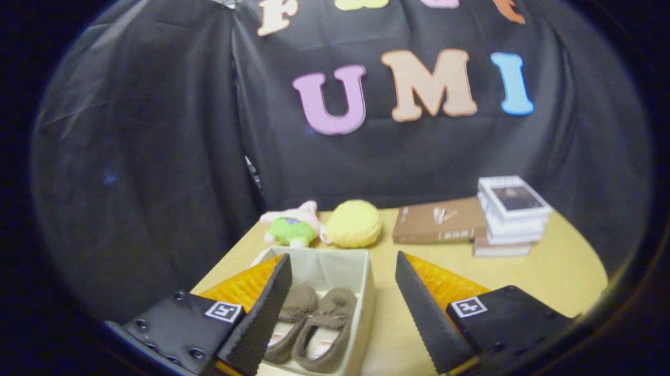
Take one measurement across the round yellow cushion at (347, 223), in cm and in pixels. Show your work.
True size ≈ 15.0 cm
Endpoints: (326, 223), (381, 223)
Size in the image = 381 − 326 = 55 px
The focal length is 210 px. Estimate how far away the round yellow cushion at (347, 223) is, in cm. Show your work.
Distance = focal length × true size / size in the image = 210 × 15.0 / 55 = 57.3 cm
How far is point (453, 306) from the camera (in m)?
0.07
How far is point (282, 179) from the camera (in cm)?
101.1
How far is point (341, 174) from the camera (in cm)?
91.6
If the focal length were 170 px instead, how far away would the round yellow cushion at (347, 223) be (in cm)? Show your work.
Distance = focal length × true size / size in the image = 170 × 15.0 / 55 = 46.4 cm
